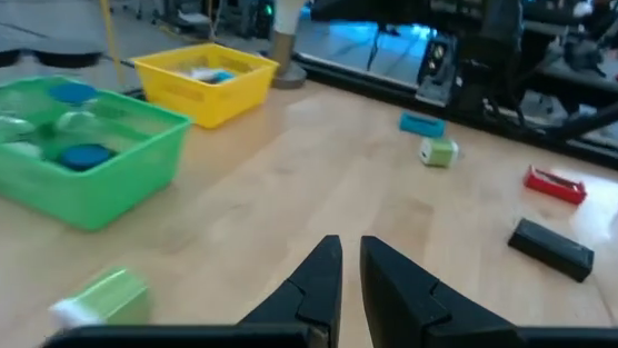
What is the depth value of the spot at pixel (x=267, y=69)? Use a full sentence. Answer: The scene depth at the spot at pixel (x=267, y=69) is 46.3 centimeters.
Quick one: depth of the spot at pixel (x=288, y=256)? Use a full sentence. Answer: Along the camera's viewing axis, the spot at pixel (x=288, y=256) is 25.9 centimeters out.
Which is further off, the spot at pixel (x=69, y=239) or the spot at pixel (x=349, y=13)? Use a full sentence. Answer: Of the spot at pixel (x=69, y=239) and the spot at pixel (x=349, y=13), the more distant from the viewpoint is the spot at pixel (x=349, y=13).
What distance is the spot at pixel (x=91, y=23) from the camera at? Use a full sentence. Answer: The spot at pixel (x=91, y=23) appears at a camera distance of 375.8 centimeters.
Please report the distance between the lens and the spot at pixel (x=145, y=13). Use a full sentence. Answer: In camera coordinates, the spot at pixel (x=145, y=13) has a depth of 444.7 centimeters.
